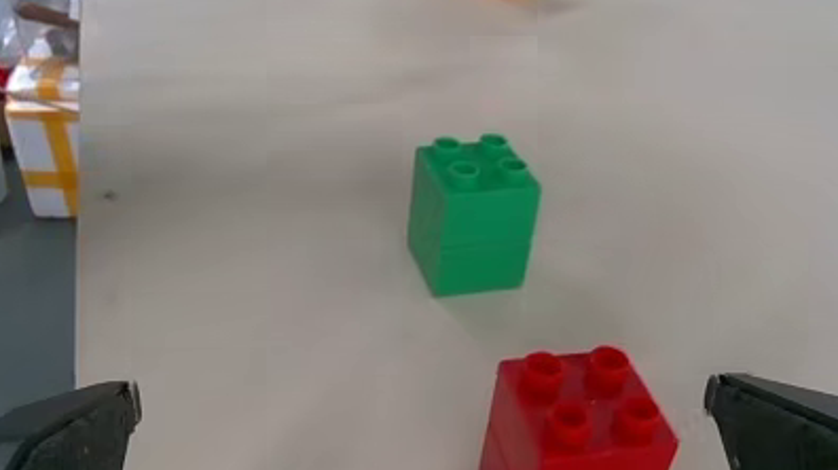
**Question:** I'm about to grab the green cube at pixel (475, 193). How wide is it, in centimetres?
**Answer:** Approx. 4.1 centimetres.

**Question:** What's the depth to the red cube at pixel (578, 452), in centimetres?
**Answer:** Approx. 17.4 centimetres.

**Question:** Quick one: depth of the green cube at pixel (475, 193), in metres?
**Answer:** Approx. 0.248 metres.

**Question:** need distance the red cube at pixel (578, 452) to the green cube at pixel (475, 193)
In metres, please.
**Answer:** Approx. 0.100 metres.

